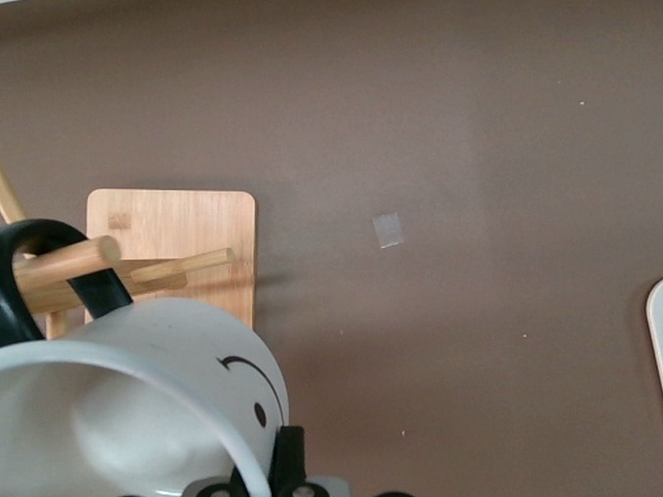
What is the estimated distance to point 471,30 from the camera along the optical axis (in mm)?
492

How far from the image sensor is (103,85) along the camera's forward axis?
19.05 inches

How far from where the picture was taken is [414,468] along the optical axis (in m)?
0.47

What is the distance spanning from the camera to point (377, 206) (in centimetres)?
48.3

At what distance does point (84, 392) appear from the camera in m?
0.18

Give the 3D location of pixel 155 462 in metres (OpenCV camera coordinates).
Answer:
(-0.067, 0.081, 0.187)

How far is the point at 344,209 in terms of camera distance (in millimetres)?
482

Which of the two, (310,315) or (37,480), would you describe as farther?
(310,315)

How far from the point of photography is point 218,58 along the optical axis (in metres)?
0.49

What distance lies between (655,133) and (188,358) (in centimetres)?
51.4

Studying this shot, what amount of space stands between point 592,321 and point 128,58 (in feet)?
1.66

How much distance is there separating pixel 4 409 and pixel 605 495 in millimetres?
514

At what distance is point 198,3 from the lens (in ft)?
1.61

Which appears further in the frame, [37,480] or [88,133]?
[88,133]

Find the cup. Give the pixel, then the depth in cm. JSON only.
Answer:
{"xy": [82, 429], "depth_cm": 18.0}

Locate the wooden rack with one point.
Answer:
(164,258)

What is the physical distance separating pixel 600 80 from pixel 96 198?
0.49m

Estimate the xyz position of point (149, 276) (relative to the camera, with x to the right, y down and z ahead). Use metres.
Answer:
(-0.128, 0.019, 0.350)
